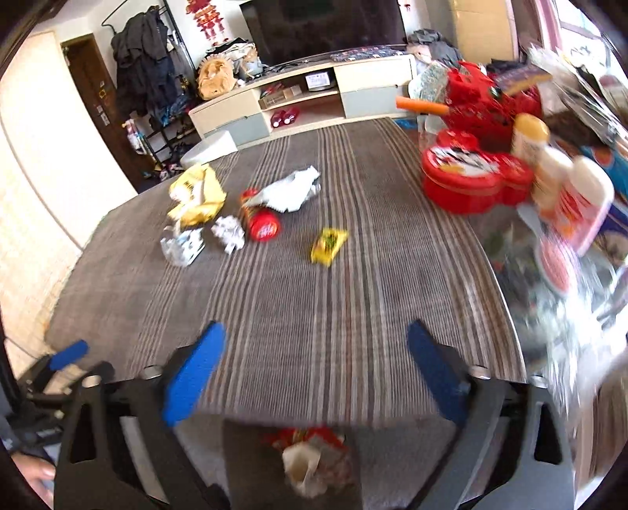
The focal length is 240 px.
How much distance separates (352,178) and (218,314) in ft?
0.811

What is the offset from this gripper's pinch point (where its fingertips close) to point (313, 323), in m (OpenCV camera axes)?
(-0.001, 0.020, 0.074)

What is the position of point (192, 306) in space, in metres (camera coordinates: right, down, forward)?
(-0.140, 0.056, 0.250)

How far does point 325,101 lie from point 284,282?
5.321 feet

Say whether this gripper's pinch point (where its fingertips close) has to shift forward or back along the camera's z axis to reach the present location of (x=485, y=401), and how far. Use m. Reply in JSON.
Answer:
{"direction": "back", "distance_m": 0.081}

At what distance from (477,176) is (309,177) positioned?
0.711 ft

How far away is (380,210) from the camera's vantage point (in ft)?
0.880

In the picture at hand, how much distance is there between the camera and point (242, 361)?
0.195 meters

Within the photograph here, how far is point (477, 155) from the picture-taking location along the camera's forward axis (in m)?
0.230

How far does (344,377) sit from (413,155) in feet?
1.057

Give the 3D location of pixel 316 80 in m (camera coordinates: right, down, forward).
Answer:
(0.017, -1.066, 1.162)

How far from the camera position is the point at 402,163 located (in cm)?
32.2

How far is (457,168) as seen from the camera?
0.724ft

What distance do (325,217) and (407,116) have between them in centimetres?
139.9

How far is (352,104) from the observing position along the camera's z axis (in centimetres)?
123.4

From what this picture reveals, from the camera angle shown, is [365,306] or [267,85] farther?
[267,85]

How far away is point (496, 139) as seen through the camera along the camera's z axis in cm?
23.9

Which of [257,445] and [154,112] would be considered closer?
[257,445]

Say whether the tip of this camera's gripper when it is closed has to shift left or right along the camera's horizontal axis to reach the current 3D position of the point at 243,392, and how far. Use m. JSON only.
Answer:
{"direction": "left", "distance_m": 0.060}

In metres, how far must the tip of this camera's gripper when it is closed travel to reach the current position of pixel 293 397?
0.081

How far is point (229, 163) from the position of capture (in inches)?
19.21

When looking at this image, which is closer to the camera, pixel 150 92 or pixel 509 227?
pixel 509 227

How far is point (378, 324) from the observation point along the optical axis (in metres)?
0.186

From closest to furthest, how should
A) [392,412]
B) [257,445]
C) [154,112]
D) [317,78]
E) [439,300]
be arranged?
[392,412], [439,300], [257,445], [317,78], [154,112]

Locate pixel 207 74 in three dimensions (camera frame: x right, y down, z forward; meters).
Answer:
(-0.698, -1.215, 1.141)

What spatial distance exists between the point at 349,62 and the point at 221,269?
4.503 feet

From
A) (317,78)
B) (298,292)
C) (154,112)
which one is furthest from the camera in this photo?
(154,112)
